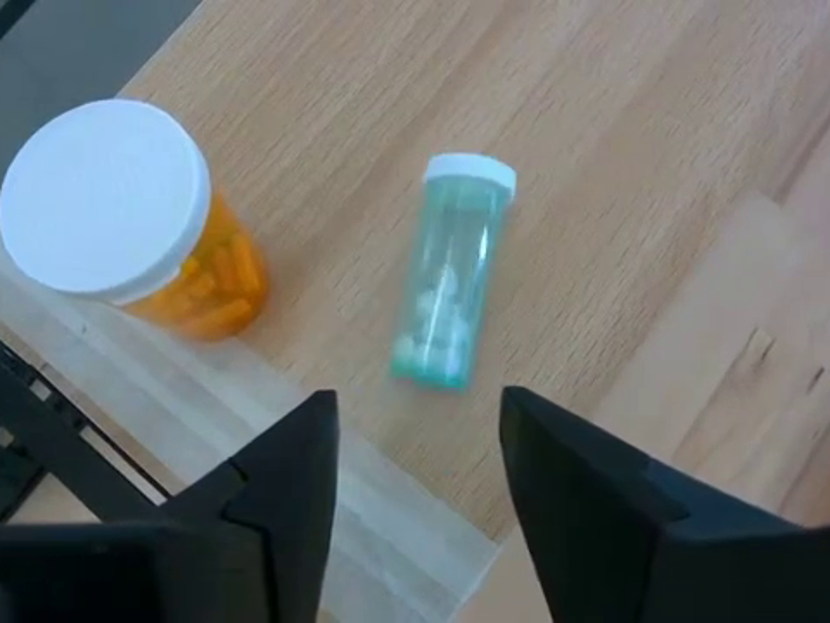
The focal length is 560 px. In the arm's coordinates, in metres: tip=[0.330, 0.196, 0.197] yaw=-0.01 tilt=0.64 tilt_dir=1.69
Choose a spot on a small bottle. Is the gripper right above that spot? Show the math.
Small bottle: pixel (471, 180)
Where the gripper would land: (421, 437)
Gap right in the picture ≈ 0.017 m
Gap up in the picture ≈ 0.073 m
Picture right, in the arm's axes = (cos(yaw), sin(yaw)) = (cos(-0.01), sin(-0.01)) = (1.000, -0.010)
Picture up, in the arm's axes = (-sin(yaw), cos(yaw)) = (0.010, 1.000)
Move = gap right · picture right + gap up · picture up = 0.017 · (1.000, -0.010) + 0.073 · (0.010, 1.000) = (0.018, 0.073) m
Goal = tip + move = (0.330, 0.196) + (0.018, 0.073) = (0.348, 0.269) m
Distance to move = √(0.018² + 0.073²) = 0.075 m
Lined up (within 0.02 m)? 0.075 ≥ 0.02, so no
